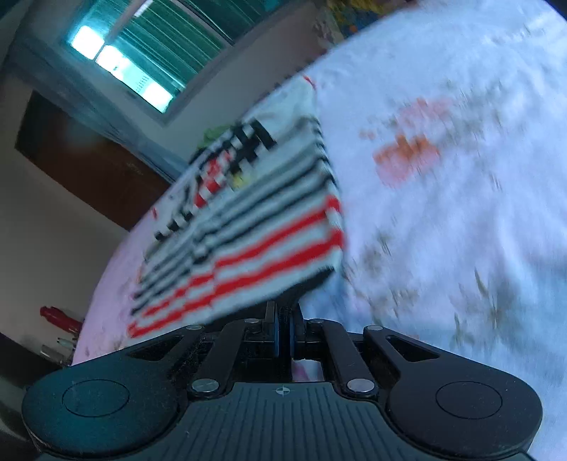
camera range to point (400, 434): 3.9 centimetres.
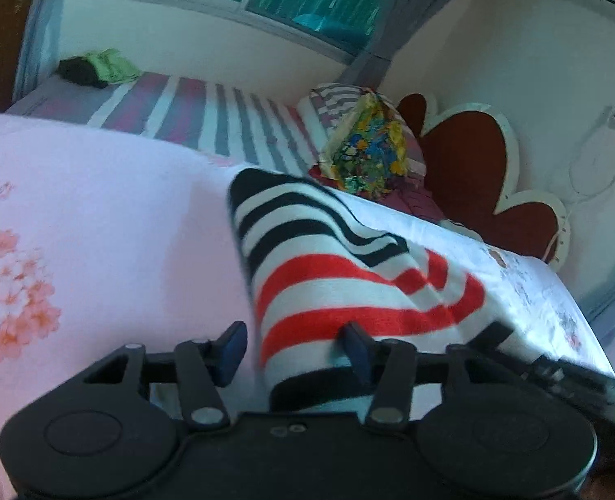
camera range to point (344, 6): 127.5 centimetres.
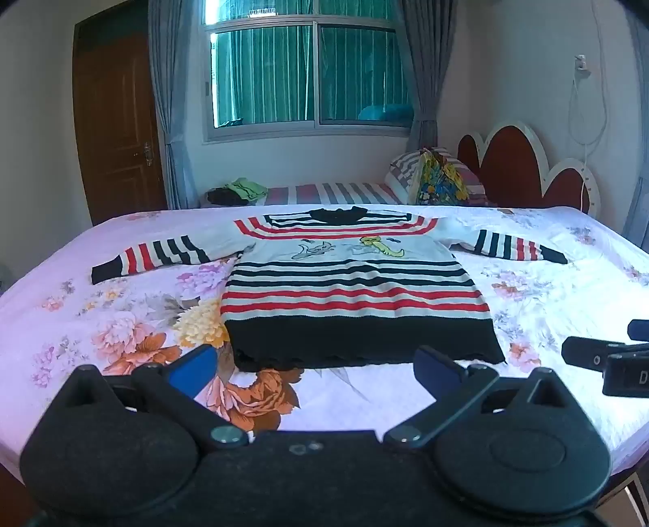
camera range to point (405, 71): 172.0 centimetres.
